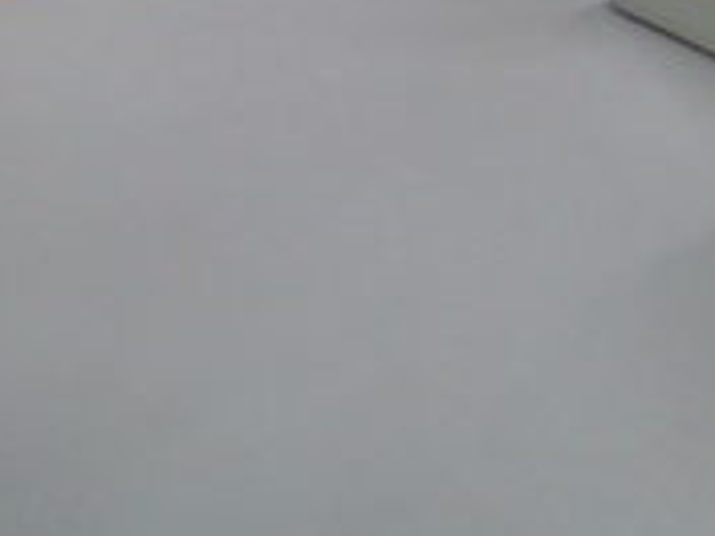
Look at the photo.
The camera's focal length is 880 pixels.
Is it the spot at pixel (607,99) or the spot at pixel (615,253) that's closer to the camera?

The spot at pixel (615,253)

Is the distance from the camera to the spot at pixel (184,440) greater than the distance to the spot at pixel (526,245)?

No

From the camera, how far is the spot at pixel (379,192) (cm)?

31.3 cm

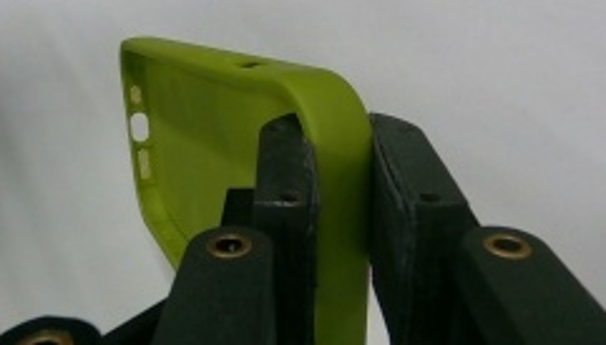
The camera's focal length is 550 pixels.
Is it the spot at pixel (86,268) or the spot at pixel (340,278) that's closer to the camera?

The spot at pixel (340,278)

Is the distance from the camera to the spot at pixel (179,331) greater than the distance to the spot at pixel (521,197)?

No

From the camera, how far is the spot at pixel (531,36) (cm)?

30.2 cm

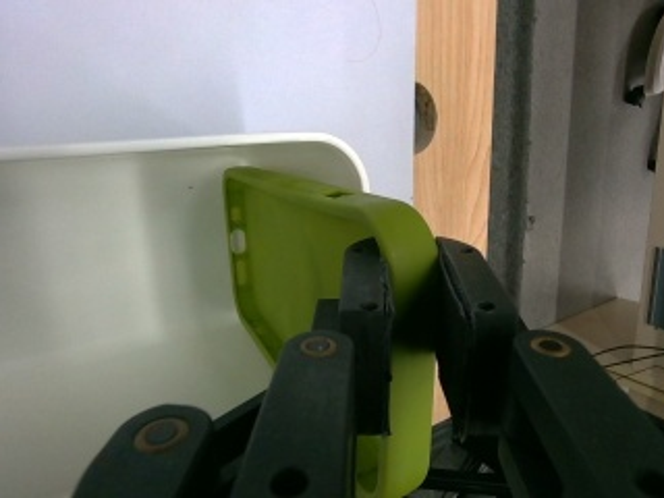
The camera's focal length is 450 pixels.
Is it the spot at pixel (372,104) or the spot at pixel (360,303) that's closer to the camera?

The spot at pixel (360,303)

Is the distance from the camera to the spot at pixel (295,115) greater than the distance to the spot at pixel (505,162)?

No

From the camera, how far is the spot at pixel (403,341) (cm)?

9.0 cm

